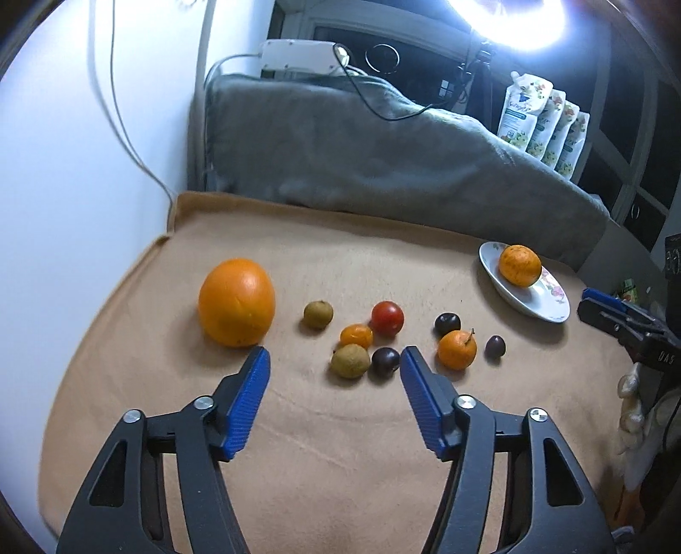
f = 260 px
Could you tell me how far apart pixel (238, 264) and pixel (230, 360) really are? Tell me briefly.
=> The actual distance between pixel (238, 264) and pixel (230, 360) is close to 77 millimetres.
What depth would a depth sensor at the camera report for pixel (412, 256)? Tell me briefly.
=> The distance from the camera to pixel (412, 256) is 342 millimetres.
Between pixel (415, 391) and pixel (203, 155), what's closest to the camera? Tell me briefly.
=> Pixel (415, 391) and pixel (203, 155) differ in depth, and the closer of them is pixel (415, 391).
